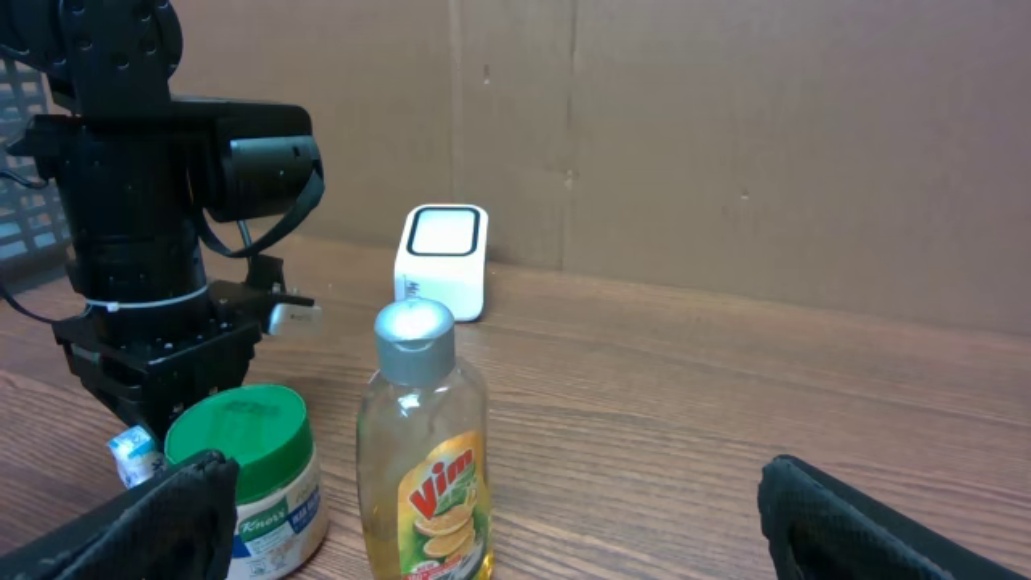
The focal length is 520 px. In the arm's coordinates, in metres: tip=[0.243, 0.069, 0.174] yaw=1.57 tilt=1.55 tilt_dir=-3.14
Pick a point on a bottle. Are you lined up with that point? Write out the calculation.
Bottle: at (424, 490)
Where the gripper would land if lowered straight down: below the image
Error right in the image: about -0.037 m
Error up in the image: about 0.091 m
Image right, in the arm's axes = (cos(yaw), sin(yaw)) = (cos(1.57), sin(1.57)) = (0.001, 1.000)
Image up, in the arm's axes = (-sin(yaw), cos(yaw)) = (-1.000, 0.001)
Move = error right * image right + error up * image up = -0.037 * (0.001, 1.000) + 0.091 * (-1.000, 0.001) = (-0.091, -0.037) m
New position = tip + move = (0.243, 0.069) + (-0.091, -0.037) = (0.152, 0.032) m
Distance to move = sqrt((-0.091)^2 + (-0.037)^2) = 0.098 m
Lined up (within 0.02 m)? 0.098 >= 0.02, so no
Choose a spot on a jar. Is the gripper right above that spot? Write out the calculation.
Jar: at (248, 421)
Where the gripper would land if lowered straight down: below the image
Error right in the image: about -0.134 m
Error up in the image: about 0.138 m
Image right, in the arm's axes = (cos(yaw), sin(yaw)) = (cos(1.57), sin(1.57)) = (0.001, 1.000)
Image up, in the arm's axes = (-sin(yaw), cos(yaw)) = (-1.000, 0.001)
Move = error right * image right + error up * image up = -0.134 * (0.001, 1.000) + 0.138 * (-1.000, 0.001) = (-0.138, -0.134) m
New position = tip + move = (0.243, 0.069) + (-0.138, -0.134) = (0.105, -0.065) m
Distance to move = sqrt((-0.138)^2 + (-0.134)^2) = 0.192 m
Lined up (within 0.02 m)? 0.192 >= 0.02, so no
